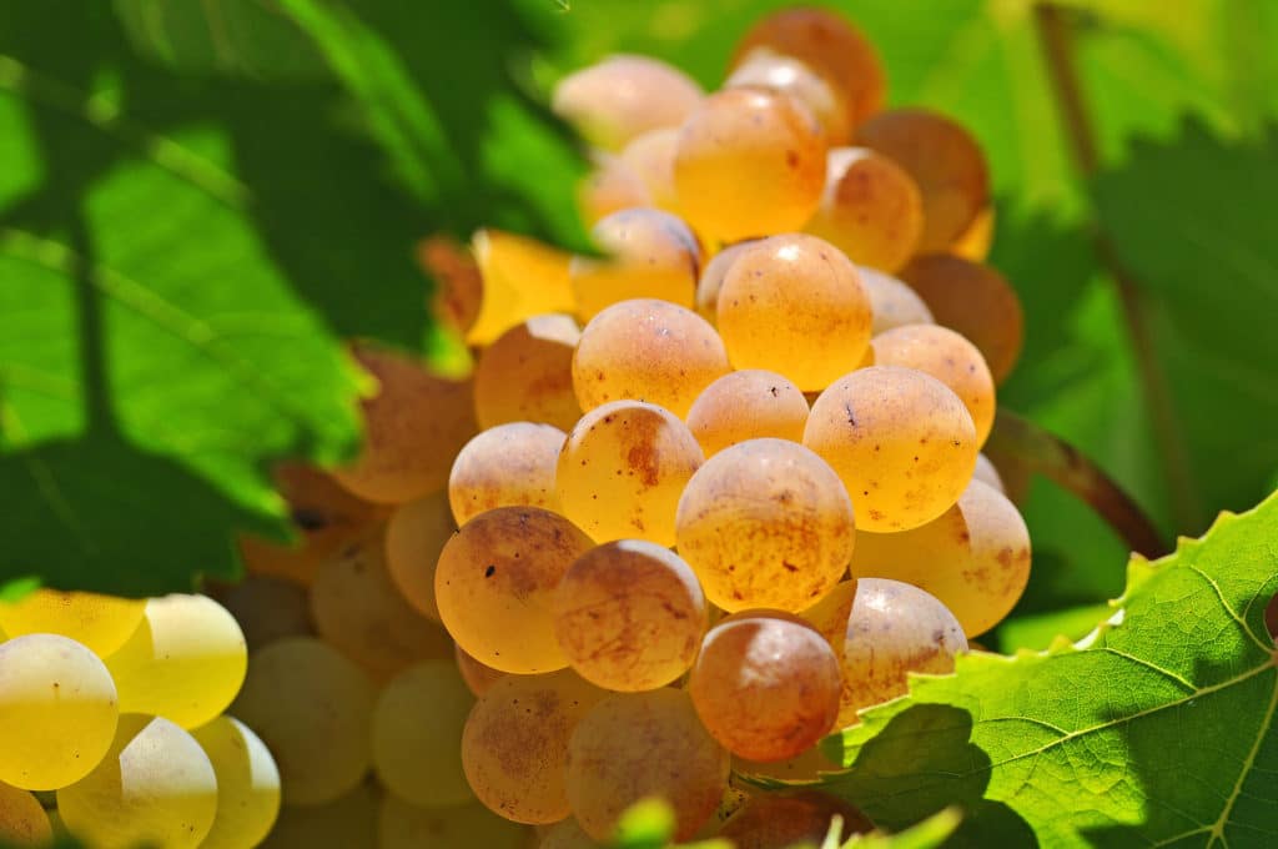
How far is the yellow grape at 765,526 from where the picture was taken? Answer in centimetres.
19 cm.
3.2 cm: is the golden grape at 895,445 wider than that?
No.
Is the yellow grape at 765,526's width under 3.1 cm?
Yes.
